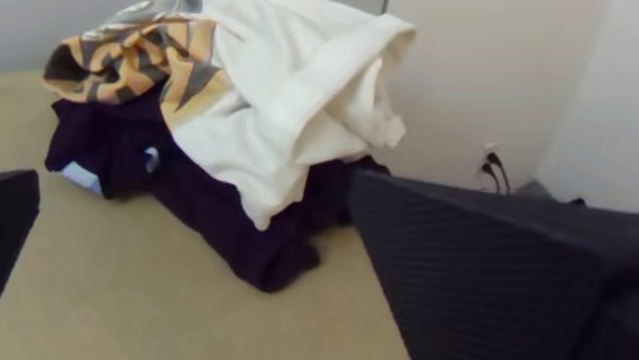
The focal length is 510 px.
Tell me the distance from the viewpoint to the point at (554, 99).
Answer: The depth is 144.9 centimetres.
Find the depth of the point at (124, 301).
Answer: It's about 33.8 centimetres away.
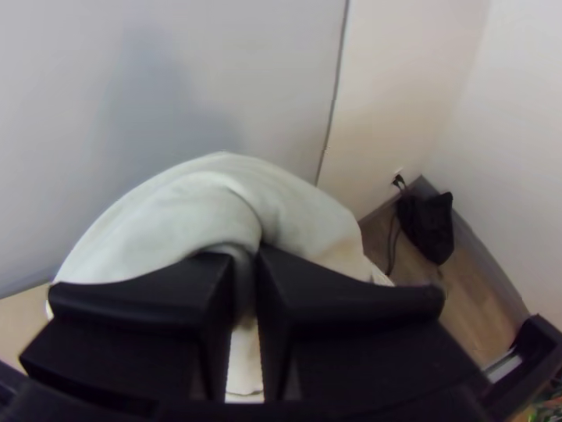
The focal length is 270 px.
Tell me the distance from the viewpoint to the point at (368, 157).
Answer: The depth is 79.3 centimetres.
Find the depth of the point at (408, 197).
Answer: It's about 144.4 centimetres away.
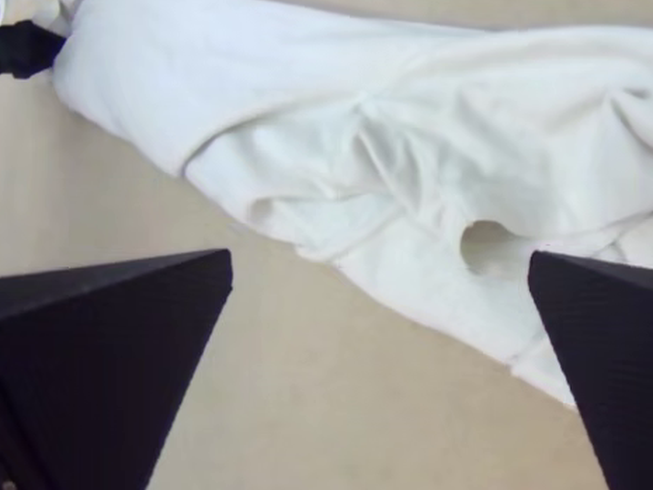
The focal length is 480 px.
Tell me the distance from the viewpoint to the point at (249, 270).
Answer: The depth is 29.7 centimetres.
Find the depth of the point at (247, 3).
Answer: It's about 28.9 centimetres away.
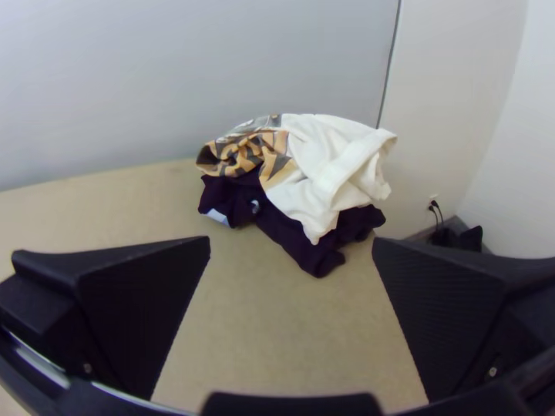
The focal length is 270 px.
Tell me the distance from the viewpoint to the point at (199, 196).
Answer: The depth is 47.2 centimetres.
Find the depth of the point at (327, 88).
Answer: It's about 62.3 centimetres away.
